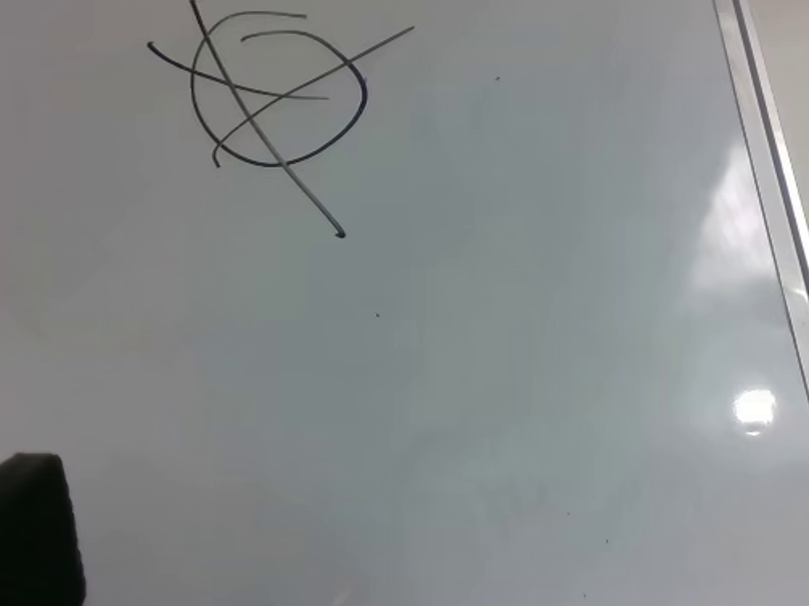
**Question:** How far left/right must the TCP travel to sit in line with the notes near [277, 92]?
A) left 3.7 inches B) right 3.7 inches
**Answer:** A

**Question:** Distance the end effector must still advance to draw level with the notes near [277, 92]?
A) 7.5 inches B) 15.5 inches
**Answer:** B

